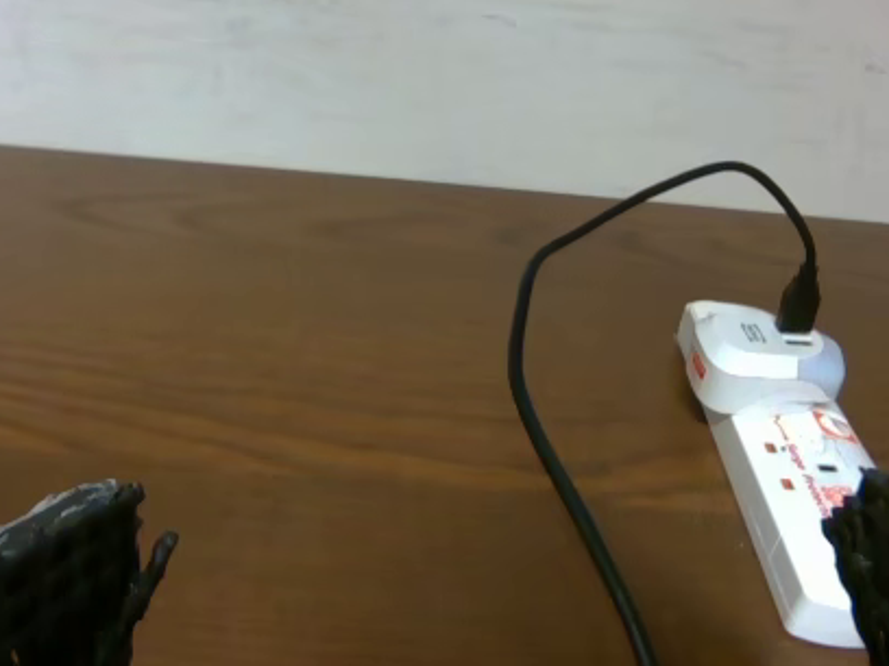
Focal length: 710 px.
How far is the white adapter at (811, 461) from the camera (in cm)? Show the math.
Real size: about 6.4 cm
Opposite edges: (734, 491), (860, 442)
Size in pixels = sqrt((860 - 734)^2 + (491 - 442)^2) = 135 px
Depth = focal length * real size / size in pixels = 710 * 6.4 / 135 = 33.7 cm
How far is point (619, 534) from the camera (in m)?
0.303
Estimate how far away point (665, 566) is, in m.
0.290
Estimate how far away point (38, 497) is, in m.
0.295
